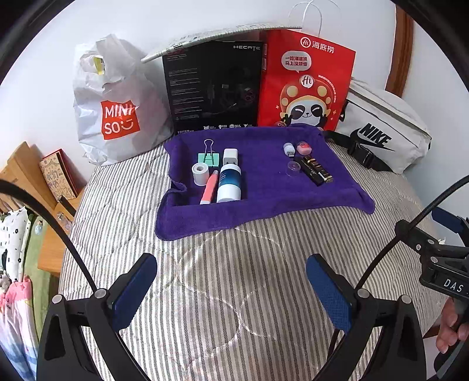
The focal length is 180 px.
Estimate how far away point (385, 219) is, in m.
0.27
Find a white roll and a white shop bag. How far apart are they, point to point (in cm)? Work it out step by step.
White roll: pixel (201, 173), depth ≈ 29.4 cm
White shop bag: pixel (121, 114), depth ≈ 26.6 cm
Gap across the image ≈ 20.1 cm
Depth gap = 29.4 − 26.6 = 2.8 cm
Straight-line distance = √(gap across the image² + depth gap²) = √(20.1² + 2.8²) = 20.3 cm
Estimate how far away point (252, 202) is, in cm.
25.4
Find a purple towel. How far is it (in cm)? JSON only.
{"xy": [183, 220], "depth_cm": 24.9}
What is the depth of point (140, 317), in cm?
18.2
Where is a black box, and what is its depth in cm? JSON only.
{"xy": [212, 78], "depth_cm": 31.3}
